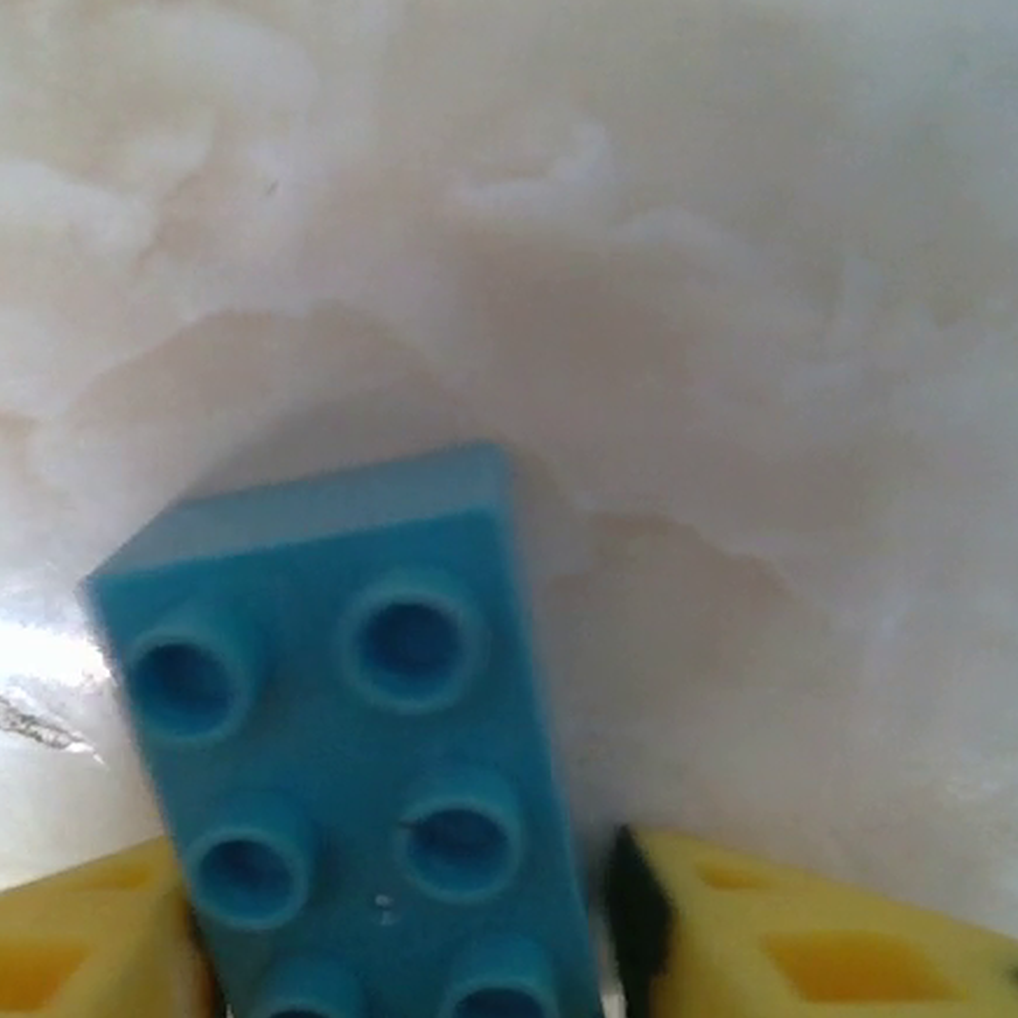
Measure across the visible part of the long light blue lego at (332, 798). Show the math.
True size ~ 3.0 cm
Opposite edges: (170, 827), (549, 760)
Size in the image = sqrt((549 - 170)**2 + (827 - 760)**2) = 385 px
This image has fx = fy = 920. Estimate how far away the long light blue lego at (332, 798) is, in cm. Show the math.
Depth = focal length * true size / size in the image = 920 * 3.0 / 385 = 7.2 cm
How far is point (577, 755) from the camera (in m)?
0.089
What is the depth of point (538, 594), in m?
0.085
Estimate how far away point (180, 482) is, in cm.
8.4
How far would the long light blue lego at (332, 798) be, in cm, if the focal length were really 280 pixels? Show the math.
Depth = focal length * true size / size in the image = 280 * 3.0 / 385 = 2.2 cm
